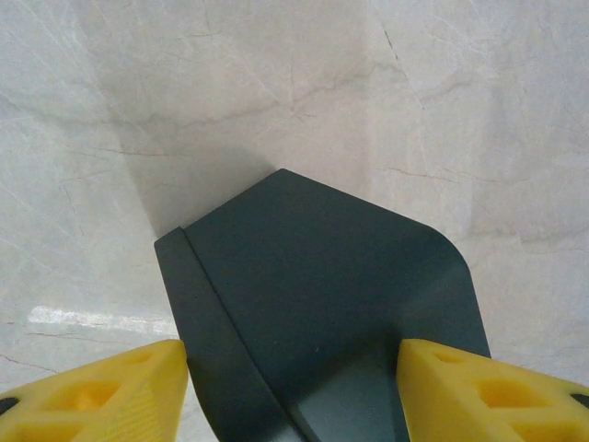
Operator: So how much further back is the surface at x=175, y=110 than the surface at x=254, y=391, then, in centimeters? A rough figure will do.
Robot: 9 centimeters
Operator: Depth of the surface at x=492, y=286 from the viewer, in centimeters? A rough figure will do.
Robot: 31 centimeters
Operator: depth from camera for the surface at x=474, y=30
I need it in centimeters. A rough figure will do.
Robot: 22 centimeters
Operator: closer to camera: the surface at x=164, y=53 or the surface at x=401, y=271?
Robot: The surface at x=401, y=271
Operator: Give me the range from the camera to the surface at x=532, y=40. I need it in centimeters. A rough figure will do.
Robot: 24 centimeters
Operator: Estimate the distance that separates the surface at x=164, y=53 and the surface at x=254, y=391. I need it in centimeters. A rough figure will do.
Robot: 15 centimeters
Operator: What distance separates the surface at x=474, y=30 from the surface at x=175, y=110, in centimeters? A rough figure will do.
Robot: 19 centimeters
